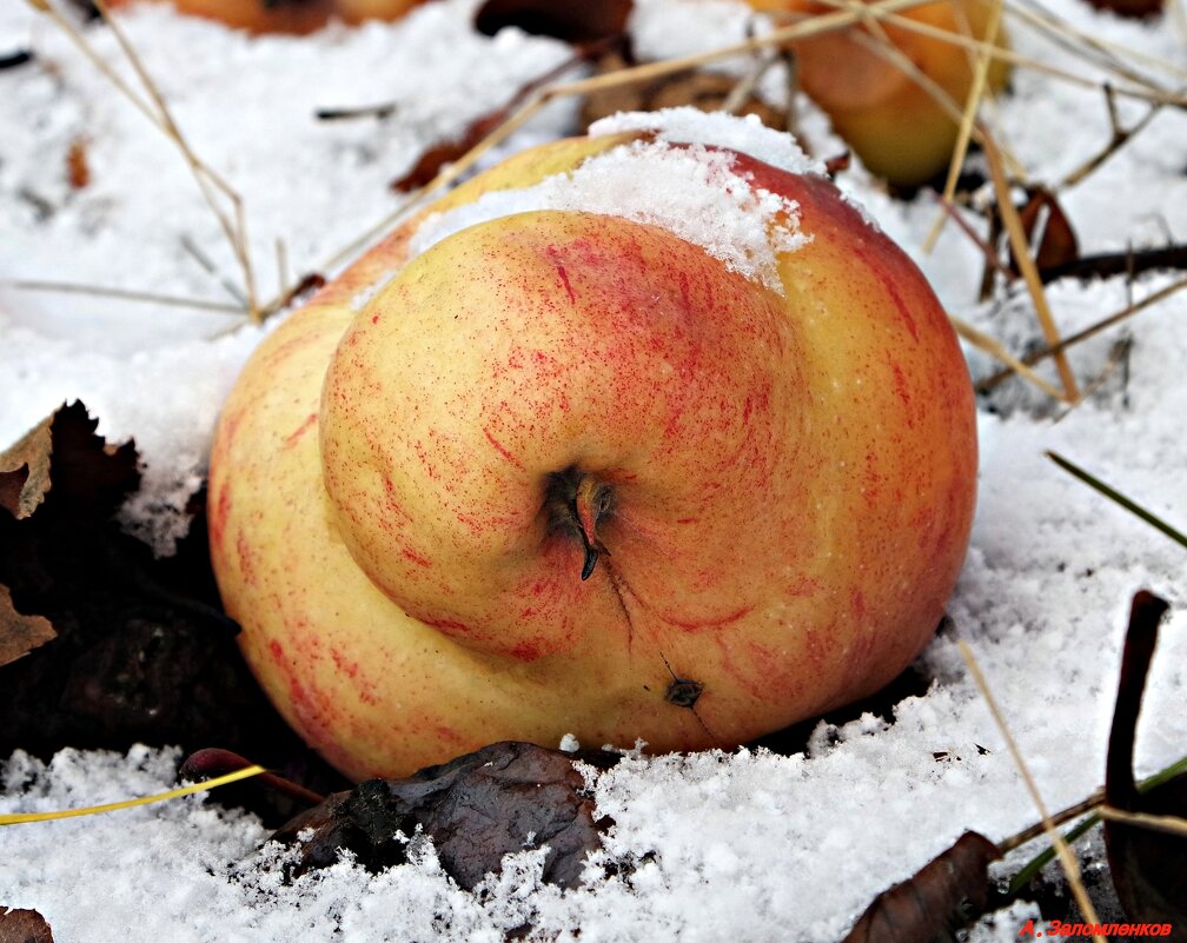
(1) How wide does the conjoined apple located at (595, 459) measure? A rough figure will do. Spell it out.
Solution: eight centimetres
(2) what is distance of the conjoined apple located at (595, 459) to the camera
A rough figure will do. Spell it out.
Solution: nineteen centimetres
